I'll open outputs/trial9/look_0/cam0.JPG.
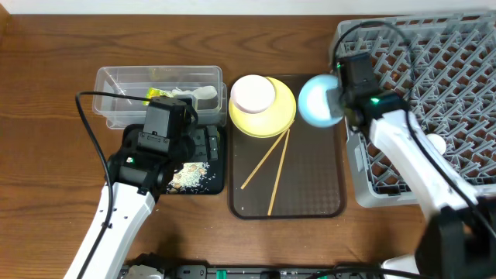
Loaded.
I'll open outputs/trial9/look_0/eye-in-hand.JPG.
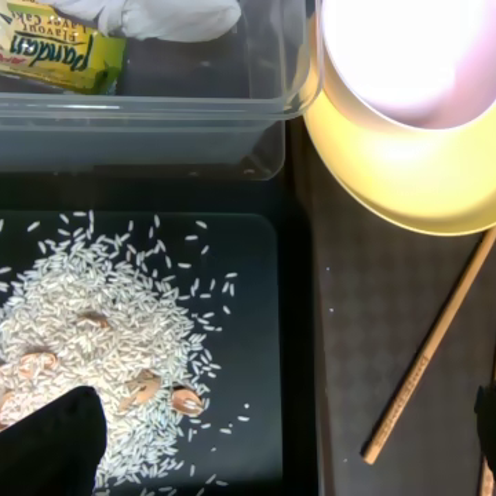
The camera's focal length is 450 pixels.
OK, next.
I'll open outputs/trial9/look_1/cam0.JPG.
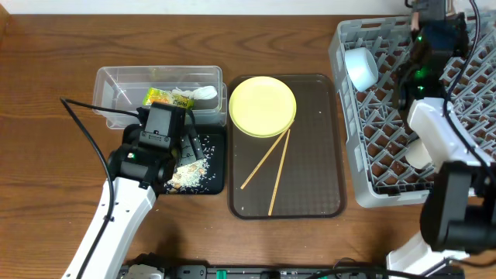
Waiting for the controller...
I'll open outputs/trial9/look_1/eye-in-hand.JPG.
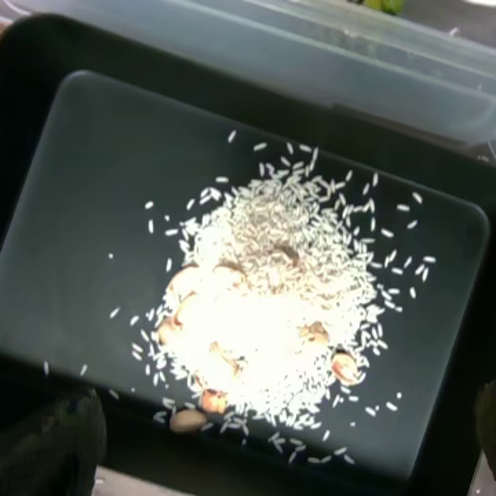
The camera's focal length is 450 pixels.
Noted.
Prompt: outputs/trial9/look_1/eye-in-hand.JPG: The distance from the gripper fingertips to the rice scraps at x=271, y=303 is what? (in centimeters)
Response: 14.0 centimetres

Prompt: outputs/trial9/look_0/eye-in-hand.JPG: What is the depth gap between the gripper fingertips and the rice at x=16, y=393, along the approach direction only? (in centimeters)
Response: 10.0 centimetres

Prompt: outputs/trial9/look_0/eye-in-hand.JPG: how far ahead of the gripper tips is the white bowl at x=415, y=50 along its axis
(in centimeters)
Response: 26.5 centimetres

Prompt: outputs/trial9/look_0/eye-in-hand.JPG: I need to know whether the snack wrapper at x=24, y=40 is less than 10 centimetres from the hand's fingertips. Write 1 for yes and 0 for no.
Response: 0

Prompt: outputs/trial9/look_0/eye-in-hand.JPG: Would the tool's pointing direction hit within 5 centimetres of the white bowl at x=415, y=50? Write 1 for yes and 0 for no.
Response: 0

